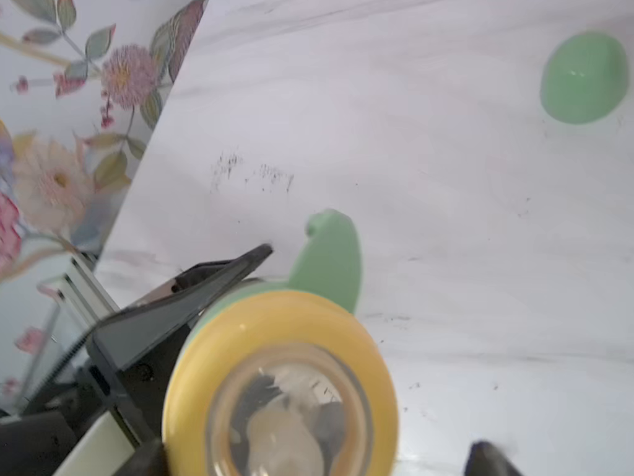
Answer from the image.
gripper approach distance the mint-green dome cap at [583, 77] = 0.251m
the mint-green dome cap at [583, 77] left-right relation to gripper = right
